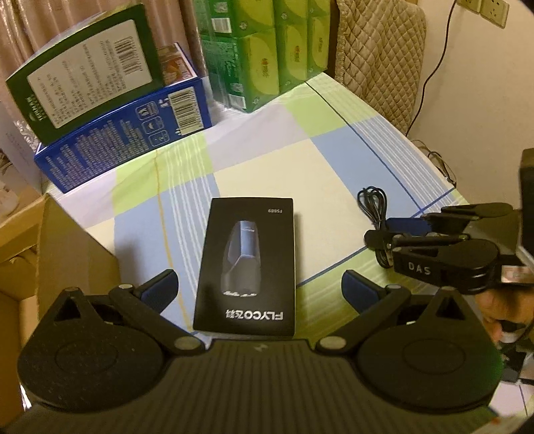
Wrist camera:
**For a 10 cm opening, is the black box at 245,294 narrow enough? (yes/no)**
Yes.

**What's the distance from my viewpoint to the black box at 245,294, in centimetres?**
Close to 18.6 cm.

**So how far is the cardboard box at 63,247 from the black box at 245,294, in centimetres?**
Close to 15.3 cm.

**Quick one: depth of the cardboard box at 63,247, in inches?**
Maybe 5.9 in.

